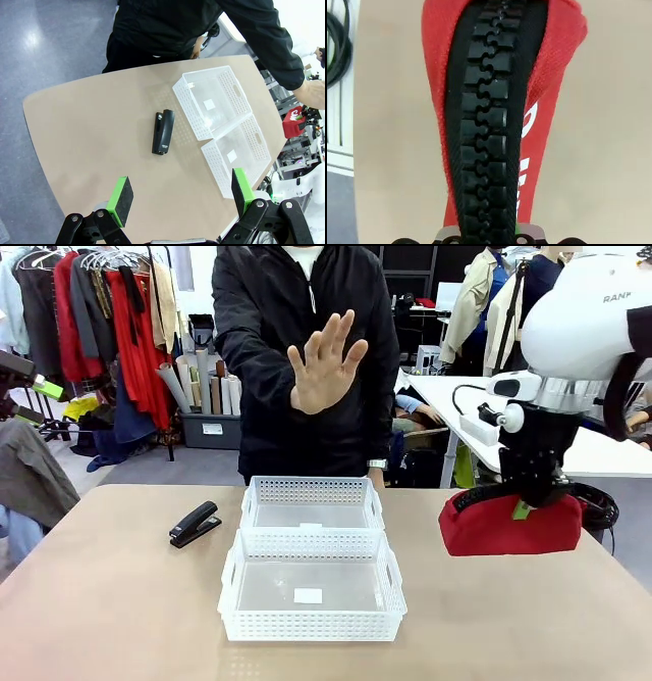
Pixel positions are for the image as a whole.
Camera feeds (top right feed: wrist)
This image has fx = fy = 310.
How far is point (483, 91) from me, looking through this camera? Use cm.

7.9 centimetres.

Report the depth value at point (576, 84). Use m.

0.332 metres.

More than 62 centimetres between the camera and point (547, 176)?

No.

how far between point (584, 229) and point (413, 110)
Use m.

0.275 metres.

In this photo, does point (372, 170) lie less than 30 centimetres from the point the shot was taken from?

No.

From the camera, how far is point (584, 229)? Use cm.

39.2 centimetres.

